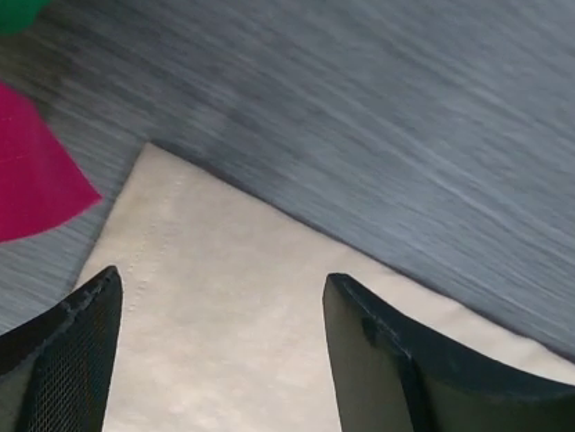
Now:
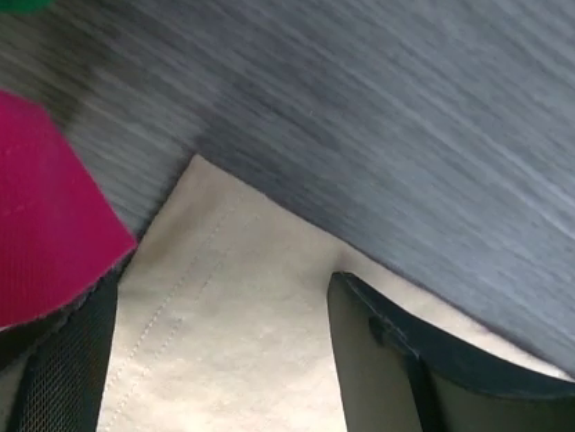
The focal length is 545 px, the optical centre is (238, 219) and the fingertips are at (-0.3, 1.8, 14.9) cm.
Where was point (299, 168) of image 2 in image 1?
[229, 148]
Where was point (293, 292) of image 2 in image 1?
[236, 252]
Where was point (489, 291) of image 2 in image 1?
[392, 240]
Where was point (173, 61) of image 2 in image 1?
[123, 69]
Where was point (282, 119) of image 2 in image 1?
[212, 110]
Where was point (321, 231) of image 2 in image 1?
[253, 199]
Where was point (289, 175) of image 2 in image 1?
[222, 154]
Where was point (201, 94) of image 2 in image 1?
[147, 94]
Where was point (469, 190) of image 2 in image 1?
[365, 157]
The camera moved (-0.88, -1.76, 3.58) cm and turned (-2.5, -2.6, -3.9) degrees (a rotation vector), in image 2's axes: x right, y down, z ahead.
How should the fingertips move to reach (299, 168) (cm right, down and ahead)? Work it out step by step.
Match in image 1: (229, 148)
Lens distortion: small
Without the rotation = (229, 148) rotated by (2.5, 2.6, 3.9) degrees = (259, 124)
Disparity in y = 124 - 168 = -44 px
Pixels from centre = 124 - 219 = -95 px
Depth = (focal length * move down - pixels from centre * move ahead) / disparity = (545 * (-1.76) - (-95) * 3.58) / (-44) = (-959.2 - (-340.1)) / (-44) = -619.1 / (-44) = 14.1 cm
Right of the camera = (x - centre x) * depth / focal length = (299 - 238) * 14.1 / 545 = 1.6 cm
Down from the camera = (y - centre y) * depth / focal length = (168 - 219) * 14.1 / 545 = -1.3 cm
Offset = (right, down, depth) - fingertips = (1.6, -1.3, 14.1) - (-0.3, 1.8, 14.9) = (1.9, -3.1, -0.8) cm
Would closing now pinch that exact spot? no
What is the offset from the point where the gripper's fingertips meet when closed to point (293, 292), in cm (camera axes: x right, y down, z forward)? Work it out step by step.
Match in image 1: (236, 252)
Lens distortion: small
Without the rotation = (236, 252) rotated by (2.5, 2.6, 3.9) degrees = (259, 229)
Disparity in y = 229 - 292 = -63 px
Pixels from centre = 229 - 219 = 10 px
Depth = (focal length * move down - pixels from centre * move ahead) / disparity = (545 * (-1.76) - 10 * 3.58) / (-63) = (-959.2 - 35.8) / (-63) = -995 / (-63) = 15.8 cm
Right of the camera = (x - centre x) * depth / focal length = (293 - 238) * 15.8 / 545 = 1.6 cm
Down from the camera = (y - centre y) * depth / focal length = (292 - 219) * 15.8 / 545 = 2.1 cm
Offset = (right, down, depth) - fingertips = (1.6, 2.1, 15.8) - (-0.3, 1.8, 14.9) = (1.9, 0.3, 0.9) cm
Would closing now pinch that exact spot? yes
